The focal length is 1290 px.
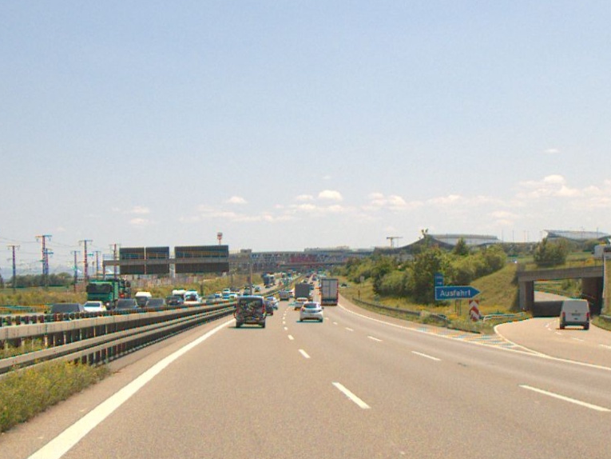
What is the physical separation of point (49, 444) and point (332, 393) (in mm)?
9389

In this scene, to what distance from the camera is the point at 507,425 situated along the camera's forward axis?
17057 mm

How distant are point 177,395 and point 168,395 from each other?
0.16 metres

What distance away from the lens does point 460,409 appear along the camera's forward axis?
63.9 ft

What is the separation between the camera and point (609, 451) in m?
14.1

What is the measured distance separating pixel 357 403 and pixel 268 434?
16.4 ft

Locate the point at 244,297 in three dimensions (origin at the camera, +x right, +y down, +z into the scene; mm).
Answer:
(-3570, 3779, 75048)

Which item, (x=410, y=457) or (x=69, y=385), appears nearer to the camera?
(x=410, y=457)

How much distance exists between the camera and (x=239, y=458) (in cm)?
1287

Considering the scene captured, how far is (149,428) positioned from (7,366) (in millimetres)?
2898

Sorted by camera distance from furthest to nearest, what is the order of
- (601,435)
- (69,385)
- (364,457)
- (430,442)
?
(69,385) → (601,435) → (430,442) → (364,457)

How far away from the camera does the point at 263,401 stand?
20420 mm

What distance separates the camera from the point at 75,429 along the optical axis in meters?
15.5

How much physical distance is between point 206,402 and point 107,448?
618 cm

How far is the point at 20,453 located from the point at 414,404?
8.83 metres

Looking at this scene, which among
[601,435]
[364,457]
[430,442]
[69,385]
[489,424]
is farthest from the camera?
[69,385]

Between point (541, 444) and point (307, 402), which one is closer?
point (541, 444)

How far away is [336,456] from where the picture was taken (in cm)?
1317

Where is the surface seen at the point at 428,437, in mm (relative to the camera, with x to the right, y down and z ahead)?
(1457, 2350, 15254)

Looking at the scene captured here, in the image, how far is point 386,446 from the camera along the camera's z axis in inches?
558

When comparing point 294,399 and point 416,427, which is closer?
point 416,427

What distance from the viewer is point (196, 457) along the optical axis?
42.6ft

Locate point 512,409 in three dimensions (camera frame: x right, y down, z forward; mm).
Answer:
(3101, 2584, 19397)
